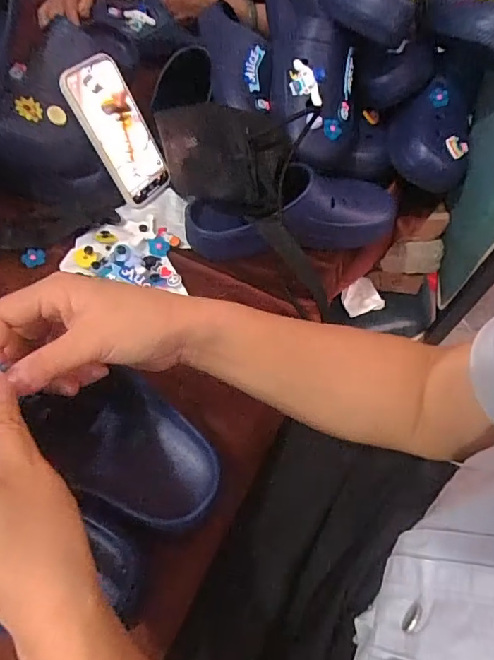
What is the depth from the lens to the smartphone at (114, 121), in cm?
58.0
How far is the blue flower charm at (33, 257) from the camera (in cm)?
53.8
